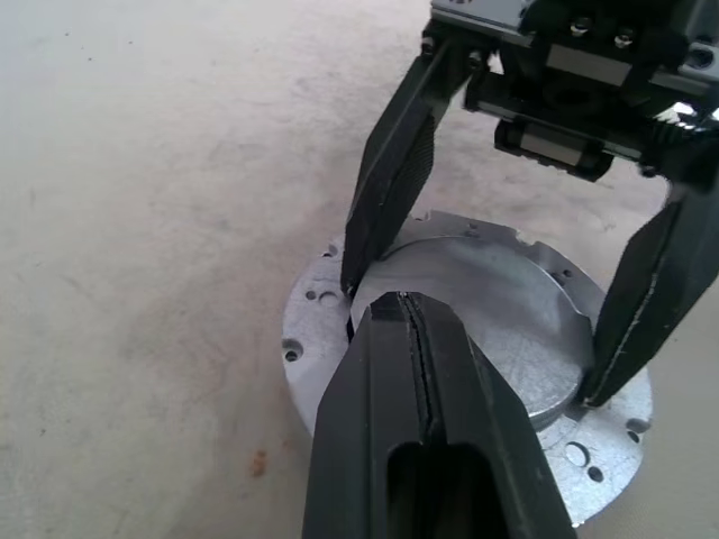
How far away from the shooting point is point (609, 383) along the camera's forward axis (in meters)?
0.104

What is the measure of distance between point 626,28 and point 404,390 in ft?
0.332

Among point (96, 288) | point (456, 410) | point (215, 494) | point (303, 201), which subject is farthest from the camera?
point (303, 201)

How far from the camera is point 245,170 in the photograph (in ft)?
0.630

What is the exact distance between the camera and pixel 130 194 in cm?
17.4

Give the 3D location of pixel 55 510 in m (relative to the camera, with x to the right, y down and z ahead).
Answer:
(-0.073, 0.057, 0.104)

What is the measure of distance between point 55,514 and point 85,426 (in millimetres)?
21

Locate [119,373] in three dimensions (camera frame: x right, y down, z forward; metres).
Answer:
(-0.070, 0.030, 0.128)

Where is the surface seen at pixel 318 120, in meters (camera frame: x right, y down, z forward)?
(-0.020, -0.075, 0.222)

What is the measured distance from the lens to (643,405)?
0.107 meters

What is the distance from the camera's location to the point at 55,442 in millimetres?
114

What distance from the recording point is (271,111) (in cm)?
22.0

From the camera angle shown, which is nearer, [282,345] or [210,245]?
[282,345]

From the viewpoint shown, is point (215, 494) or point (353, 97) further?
point (353, 97)

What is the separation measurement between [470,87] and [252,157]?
4.11 inches

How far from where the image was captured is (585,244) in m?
0.185

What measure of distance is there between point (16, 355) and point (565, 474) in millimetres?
150

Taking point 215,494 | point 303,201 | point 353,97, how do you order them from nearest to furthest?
point 215,494 → point 303,201 → point 353,97

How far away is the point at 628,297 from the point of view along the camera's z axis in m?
0.105

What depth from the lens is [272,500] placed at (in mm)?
111

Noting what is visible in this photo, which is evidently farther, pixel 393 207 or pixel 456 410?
pixel 393 207
